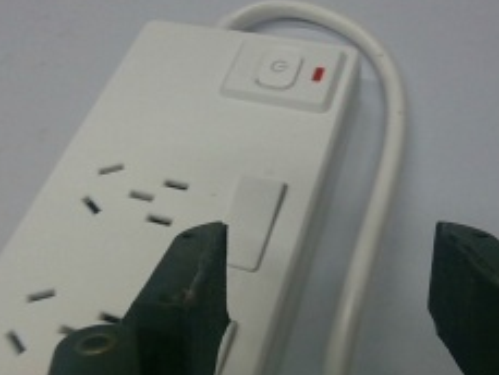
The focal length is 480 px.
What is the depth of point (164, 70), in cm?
16.9
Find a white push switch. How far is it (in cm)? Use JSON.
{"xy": [253, 203], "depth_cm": 14.0}
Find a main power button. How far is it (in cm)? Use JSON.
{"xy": [280, 66], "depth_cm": 16.2}
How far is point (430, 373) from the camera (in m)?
0.14
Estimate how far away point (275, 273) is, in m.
0.13
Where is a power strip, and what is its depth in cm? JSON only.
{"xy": [201, 147], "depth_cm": 15.2}
